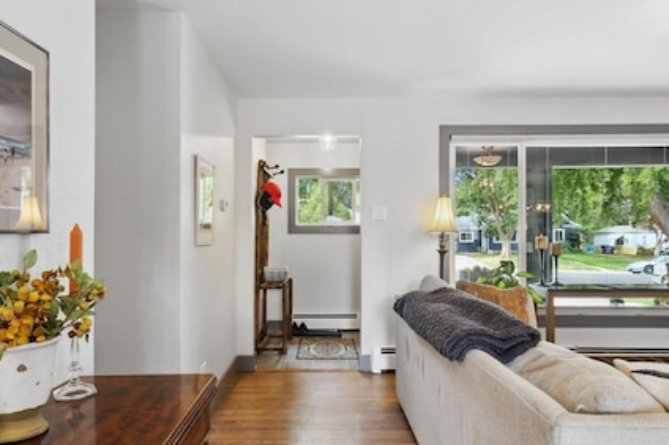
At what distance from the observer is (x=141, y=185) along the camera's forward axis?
2728mm

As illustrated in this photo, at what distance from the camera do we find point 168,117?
2737mm

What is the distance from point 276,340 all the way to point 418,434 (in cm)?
298

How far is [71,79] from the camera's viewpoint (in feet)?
5.02

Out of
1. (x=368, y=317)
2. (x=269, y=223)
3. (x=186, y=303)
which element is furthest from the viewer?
(x=269, y=223)

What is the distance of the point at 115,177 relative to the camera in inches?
108

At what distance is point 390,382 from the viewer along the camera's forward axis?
13.2ft

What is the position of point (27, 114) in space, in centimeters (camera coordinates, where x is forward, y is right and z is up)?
(124, -80, 28)

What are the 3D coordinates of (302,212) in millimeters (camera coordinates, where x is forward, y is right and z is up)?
(6024, -406, 121)

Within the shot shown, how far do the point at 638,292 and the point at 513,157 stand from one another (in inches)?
63.4

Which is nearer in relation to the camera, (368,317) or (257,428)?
(257,428)

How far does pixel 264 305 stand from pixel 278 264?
0.80 m

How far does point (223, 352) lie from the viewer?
3785 mm

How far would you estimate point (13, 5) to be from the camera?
1217 millimetres

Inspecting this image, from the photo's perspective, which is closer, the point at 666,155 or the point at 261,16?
the point at 261,16

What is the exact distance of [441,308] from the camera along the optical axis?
2.44 metres

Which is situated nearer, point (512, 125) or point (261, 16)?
point (261, 16)

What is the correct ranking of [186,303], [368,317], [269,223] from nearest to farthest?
[186,303]
[368,317]
[269,223]

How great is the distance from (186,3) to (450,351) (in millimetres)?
2258

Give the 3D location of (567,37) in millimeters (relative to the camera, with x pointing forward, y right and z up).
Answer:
(3249, 1495, 1192)

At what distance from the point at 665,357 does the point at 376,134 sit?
10.8 feet

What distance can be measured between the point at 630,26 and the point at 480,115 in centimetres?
166

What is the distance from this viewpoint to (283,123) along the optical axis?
455cm
